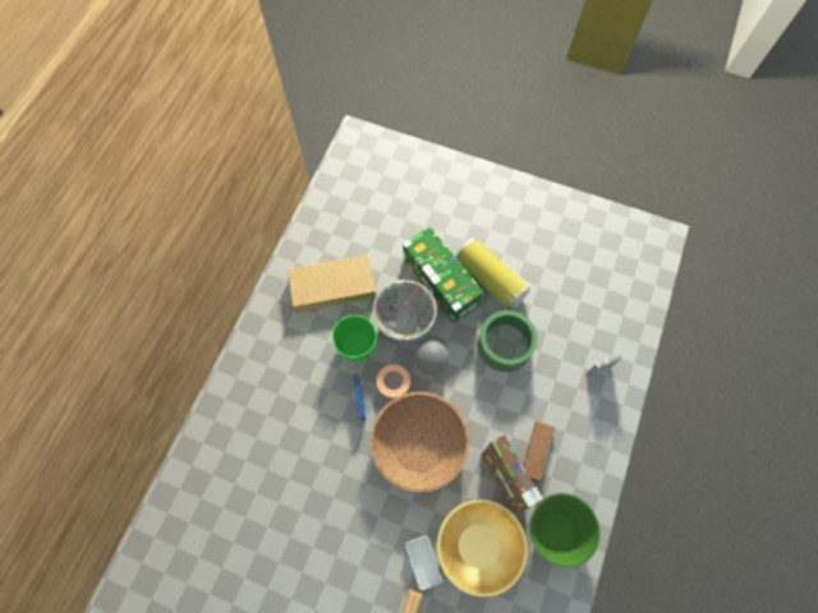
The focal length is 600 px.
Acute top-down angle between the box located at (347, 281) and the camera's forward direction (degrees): 79
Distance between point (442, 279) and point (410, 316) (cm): 9.2
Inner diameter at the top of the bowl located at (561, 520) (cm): 9.5
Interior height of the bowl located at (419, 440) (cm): 4.0
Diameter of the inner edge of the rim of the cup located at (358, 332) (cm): 6.9
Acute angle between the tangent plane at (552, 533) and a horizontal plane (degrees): 0
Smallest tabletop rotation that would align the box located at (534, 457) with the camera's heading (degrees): 20
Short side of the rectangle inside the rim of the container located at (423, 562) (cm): 3.1
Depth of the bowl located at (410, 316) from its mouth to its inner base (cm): 5.5
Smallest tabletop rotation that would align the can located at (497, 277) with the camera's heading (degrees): 44
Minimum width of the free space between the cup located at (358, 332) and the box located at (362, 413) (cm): 2.2
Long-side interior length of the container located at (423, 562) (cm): 6.5
